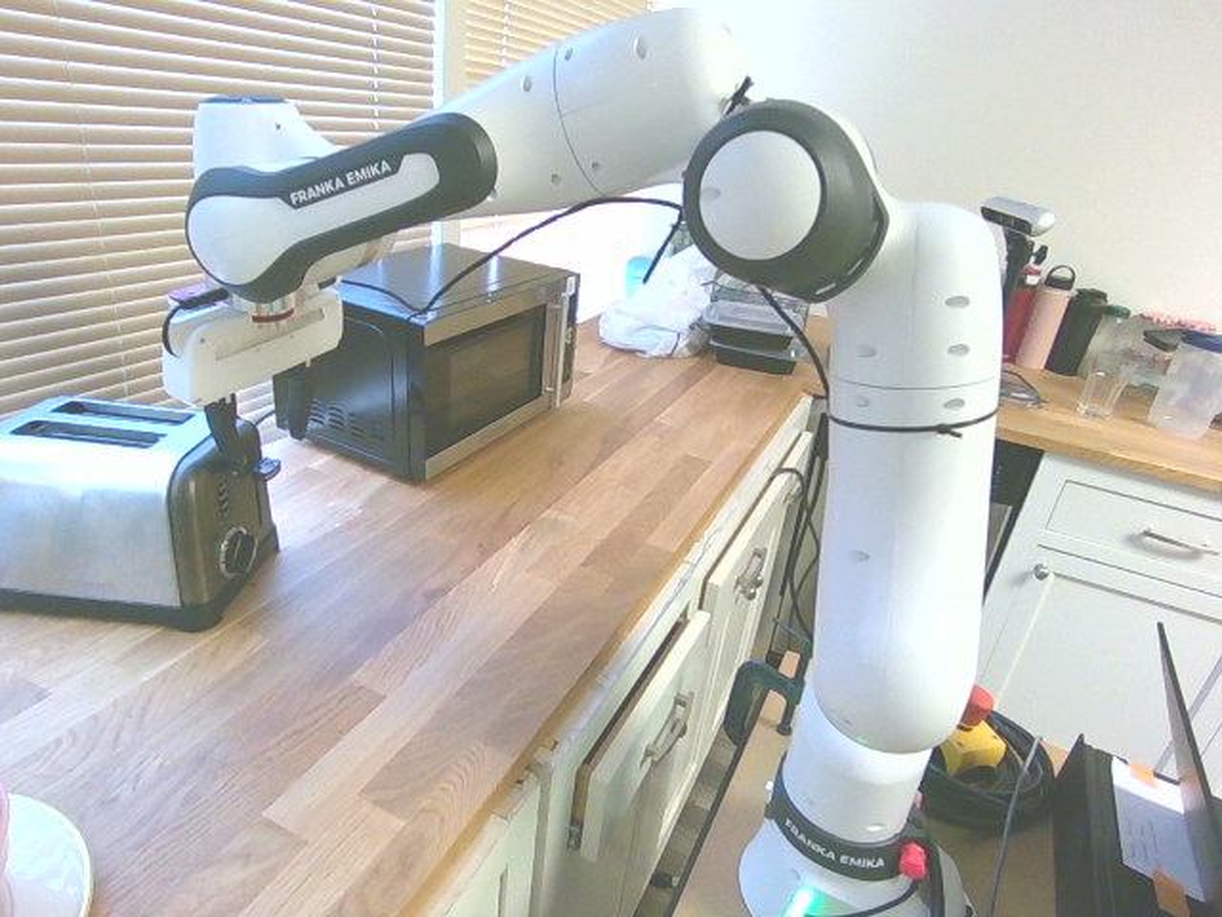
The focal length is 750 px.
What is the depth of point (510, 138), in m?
0.501
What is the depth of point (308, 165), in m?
0.519
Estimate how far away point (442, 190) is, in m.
0.503
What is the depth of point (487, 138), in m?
0.498
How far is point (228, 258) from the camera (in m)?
0.548
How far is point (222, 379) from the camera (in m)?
0.695
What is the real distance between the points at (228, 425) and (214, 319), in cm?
11.3
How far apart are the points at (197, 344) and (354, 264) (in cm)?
15.7
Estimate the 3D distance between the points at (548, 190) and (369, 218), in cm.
12.5
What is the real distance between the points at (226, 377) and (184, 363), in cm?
4.5
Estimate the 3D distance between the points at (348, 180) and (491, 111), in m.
0.108
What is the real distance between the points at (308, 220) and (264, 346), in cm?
24.2
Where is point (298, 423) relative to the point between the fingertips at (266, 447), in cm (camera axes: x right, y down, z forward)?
2.5, -2.8, 2.3
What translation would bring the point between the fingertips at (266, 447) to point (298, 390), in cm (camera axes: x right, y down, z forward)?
3.4, -6.2, 0.2
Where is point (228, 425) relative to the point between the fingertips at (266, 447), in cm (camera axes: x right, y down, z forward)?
-0.1, -2.1, -8.0
